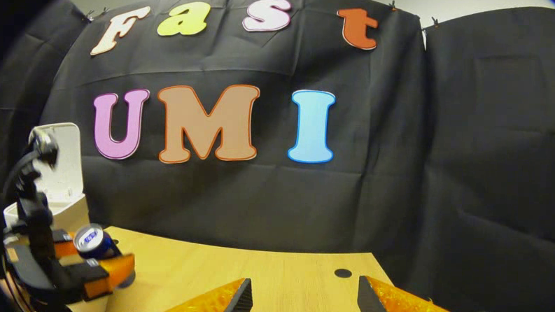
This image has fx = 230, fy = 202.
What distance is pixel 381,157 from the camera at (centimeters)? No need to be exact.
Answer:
76cm
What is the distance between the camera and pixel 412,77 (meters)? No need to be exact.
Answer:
0.74m
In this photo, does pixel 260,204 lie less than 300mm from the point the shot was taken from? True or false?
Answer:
false
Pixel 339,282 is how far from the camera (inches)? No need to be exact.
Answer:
21in
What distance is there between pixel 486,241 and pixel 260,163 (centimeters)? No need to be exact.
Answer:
79cm
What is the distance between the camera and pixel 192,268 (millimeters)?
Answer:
578mm
